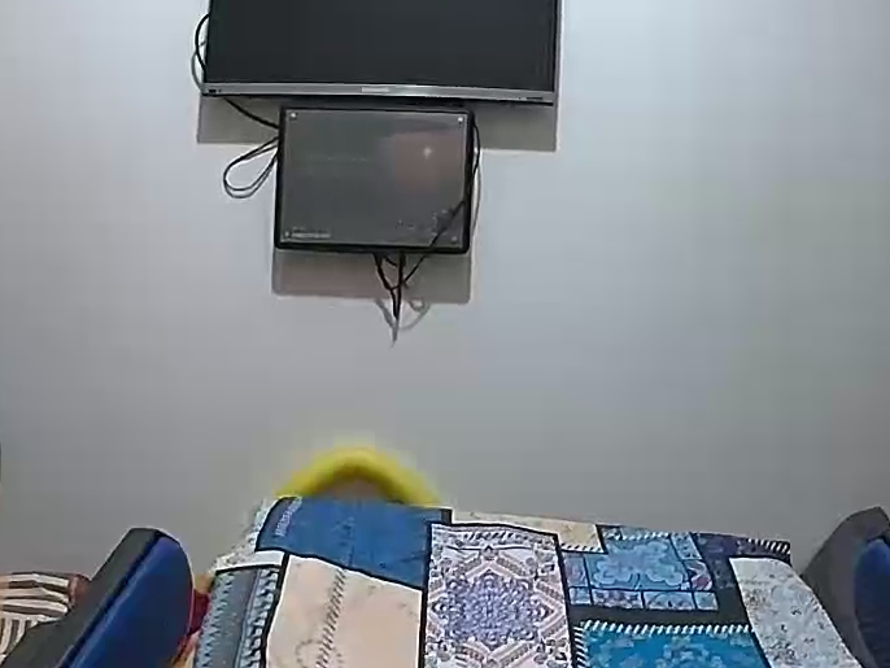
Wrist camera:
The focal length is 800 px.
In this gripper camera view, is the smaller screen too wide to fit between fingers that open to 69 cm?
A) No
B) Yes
A)
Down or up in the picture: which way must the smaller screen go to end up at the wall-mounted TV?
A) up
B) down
A)
